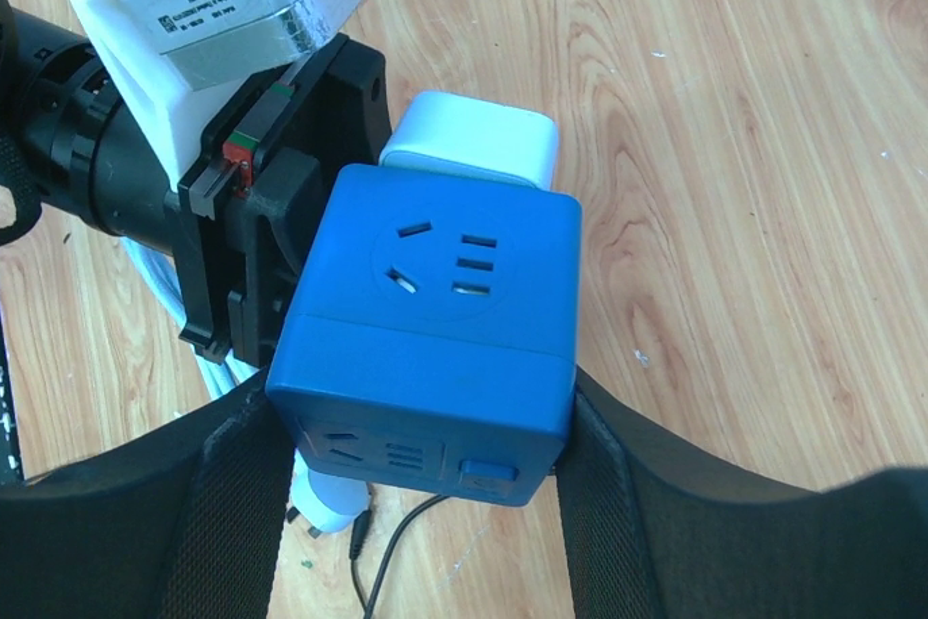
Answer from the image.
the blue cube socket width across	5.7 cm
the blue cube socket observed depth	10.8 cm
